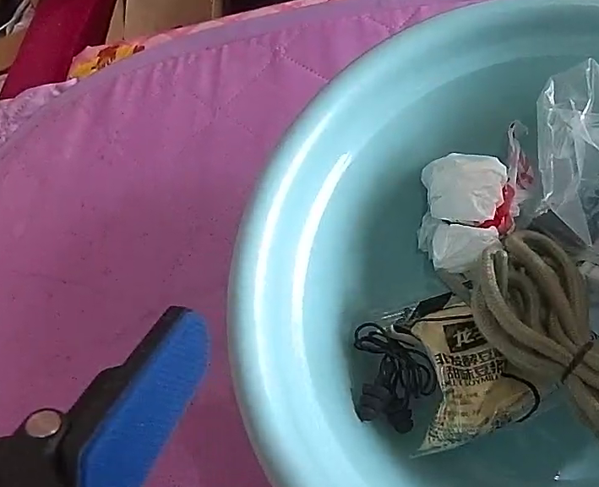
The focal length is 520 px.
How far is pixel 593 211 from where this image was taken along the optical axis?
0.624 feet

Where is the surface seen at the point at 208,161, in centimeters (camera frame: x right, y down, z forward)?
(-5.9, -5.0, 32.4)

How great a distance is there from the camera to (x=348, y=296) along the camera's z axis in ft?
0.75

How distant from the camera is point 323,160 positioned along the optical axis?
0.684ft

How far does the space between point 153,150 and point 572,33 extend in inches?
10.46

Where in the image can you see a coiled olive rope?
(543,325)

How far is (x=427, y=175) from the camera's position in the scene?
0.24 m

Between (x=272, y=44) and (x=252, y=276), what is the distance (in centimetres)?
23.2

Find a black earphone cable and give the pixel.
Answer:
[391,376]

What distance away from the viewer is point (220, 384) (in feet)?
0.87

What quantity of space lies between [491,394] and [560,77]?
13.9 centimetres

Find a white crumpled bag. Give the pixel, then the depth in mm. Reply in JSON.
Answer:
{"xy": [463, 194], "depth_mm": 223}

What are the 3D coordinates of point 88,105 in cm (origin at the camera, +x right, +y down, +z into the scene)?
(-16.8, -9.8, 37.1)

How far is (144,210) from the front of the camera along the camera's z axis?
319mm

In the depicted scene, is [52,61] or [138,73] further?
[52,61]

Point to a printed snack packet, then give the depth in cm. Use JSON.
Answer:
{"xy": [471, 380], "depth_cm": 19.8}

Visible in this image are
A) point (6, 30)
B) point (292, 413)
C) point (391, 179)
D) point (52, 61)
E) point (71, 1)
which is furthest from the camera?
point (6, 30)

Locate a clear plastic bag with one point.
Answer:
[585,139]

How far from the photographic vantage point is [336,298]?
0.22 m

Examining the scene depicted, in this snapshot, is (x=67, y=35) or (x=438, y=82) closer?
(x=438, y=82)

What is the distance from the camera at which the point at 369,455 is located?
194 millimetres

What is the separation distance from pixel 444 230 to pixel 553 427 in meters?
0.11
